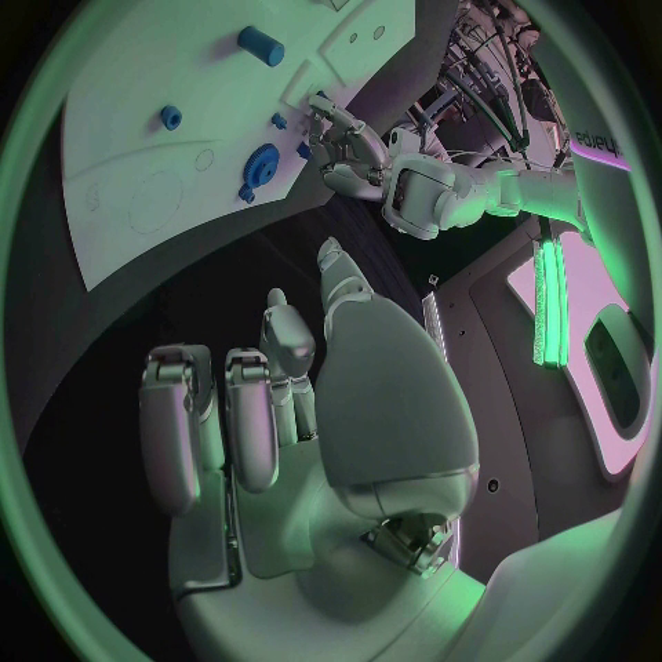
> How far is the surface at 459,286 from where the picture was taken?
around 209.4 cm
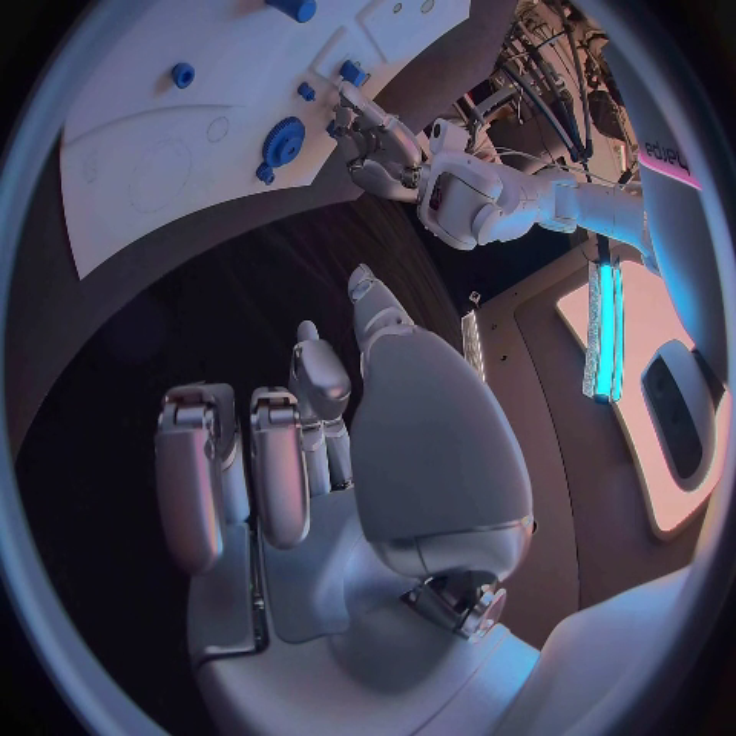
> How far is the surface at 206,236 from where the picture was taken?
around 22.5 cm
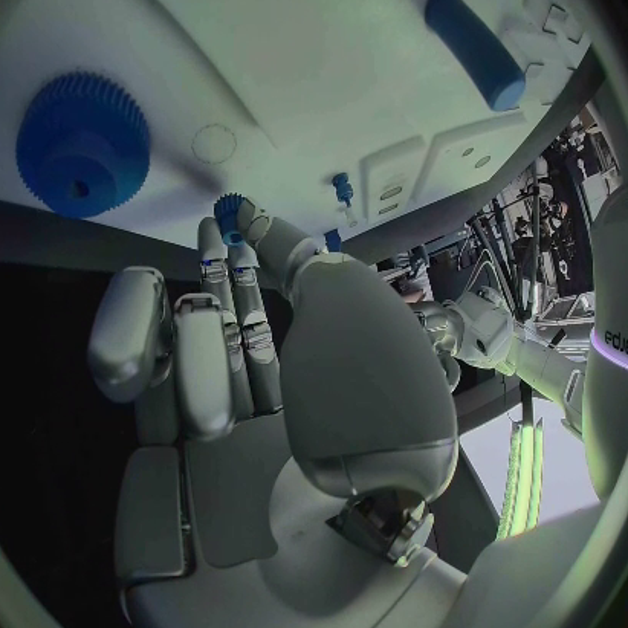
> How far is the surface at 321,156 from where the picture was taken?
around 12.1 cm
